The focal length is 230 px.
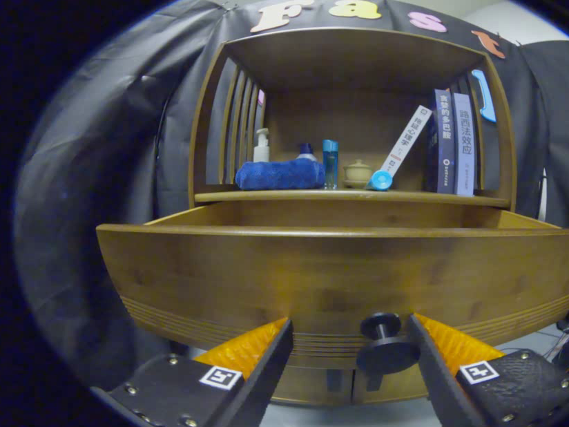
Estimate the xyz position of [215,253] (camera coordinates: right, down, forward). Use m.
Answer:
(-0.046, 0.028, 0.142)

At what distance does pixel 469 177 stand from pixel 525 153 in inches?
25.53

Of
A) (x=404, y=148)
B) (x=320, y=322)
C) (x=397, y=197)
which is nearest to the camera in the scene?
(x=320, y=322)

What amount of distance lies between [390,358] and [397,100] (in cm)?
72.8

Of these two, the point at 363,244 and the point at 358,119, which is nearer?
the point at 363,244

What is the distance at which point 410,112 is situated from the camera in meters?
0.546

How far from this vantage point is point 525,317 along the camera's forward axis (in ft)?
0.299

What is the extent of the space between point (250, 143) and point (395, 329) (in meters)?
0.559

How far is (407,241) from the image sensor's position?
11.0 cm

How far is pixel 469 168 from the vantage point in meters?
0.307

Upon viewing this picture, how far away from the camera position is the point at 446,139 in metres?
0.337

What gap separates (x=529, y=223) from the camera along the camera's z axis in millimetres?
163

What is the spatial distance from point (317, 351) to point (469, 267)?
13.1cm

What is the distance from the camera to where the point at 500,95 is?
205mm

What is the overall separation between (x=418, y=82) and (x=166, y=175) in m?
0.807

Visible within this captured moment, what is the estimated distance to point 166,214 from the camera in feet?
2.226

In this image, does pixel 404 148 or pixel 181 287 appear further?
pixel 404 148

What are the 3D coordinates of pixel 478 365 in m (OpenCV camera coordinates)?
(0.069, 0.068, 0.042)

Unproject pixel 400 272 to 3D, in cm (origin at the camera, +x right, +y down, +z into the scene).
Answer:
(6.7, 3.9, 11.5)

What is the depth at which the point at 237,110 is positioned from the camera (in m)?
0.465

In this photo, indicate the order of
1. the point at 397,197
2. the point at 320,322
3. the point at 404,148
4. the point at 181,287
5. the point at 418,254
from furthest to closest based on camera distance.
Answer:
the point at 404,148
the point at 397,197
the point at 181,287
the point at 320,322
the point at 418,254

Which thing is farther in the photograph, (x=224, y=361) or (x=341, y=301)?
(x=341, y=301)

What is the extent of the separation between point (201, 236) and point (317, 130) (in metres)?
0.578
